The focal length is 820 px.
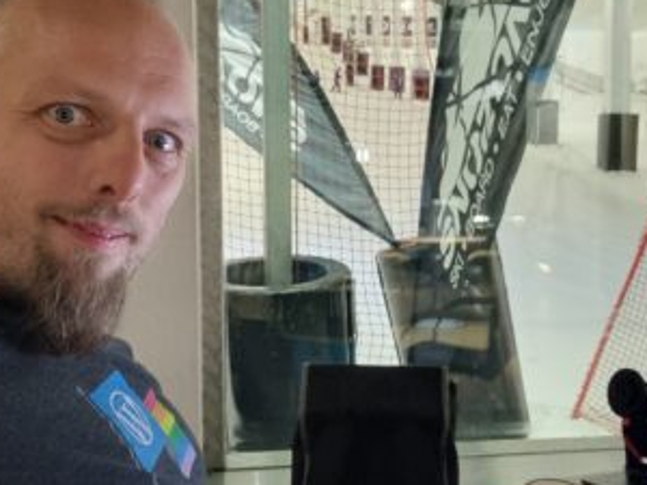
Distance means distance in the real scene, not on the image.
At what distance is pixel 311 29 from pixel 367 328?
0.82 m

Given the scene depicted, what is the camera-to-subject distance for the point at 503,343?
94.3 inches

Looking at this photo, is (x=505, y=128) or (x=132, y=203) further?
(x=505, y=128)

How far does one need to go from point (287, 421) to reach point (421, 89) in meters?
0.98

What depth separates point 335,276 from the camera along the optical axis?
7.30 feet

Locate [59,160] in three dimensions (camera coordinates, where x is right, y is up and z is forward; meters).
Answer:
(-0.27, 0.08, 0.84)

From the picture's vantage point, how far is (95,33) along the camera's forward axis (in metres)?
0.87

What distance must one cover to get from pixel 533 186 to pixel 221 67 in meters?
1.03

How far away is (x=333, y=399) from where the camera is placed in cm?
174

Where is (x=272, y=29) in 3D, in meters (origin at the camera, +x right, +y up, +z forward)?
(-0.13, 0.54, 2.07)

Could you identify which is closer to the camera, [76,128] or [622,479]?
[76,128]

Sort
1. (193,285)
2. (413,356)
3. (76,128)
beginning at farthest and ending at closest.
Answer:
(413,356)
(193,285)
(76,128)

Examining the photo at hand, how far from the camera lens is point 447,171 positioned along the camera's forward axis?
233 centimetres

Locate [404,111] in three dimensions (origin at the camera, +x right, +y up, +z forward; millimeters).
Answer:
(229, 370, 2313)

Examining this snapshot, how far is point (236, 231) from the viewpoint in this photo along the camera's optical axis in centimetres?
205

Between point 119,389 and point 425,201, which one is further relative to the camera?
point 425,201

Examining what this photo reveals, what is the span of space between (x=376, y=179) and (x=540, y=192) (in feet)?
1.73

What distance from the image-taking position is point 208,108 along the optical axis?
185 centimetres

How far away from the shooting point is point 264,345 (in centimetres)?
213

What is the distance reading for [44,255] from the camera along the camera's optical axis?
2.75ft

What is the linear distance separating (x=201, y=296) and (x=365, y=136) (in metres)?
0.72

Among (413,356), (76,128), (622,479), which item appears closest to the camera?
(76,128)

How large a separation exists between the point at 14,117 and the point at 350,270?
148 centimetres
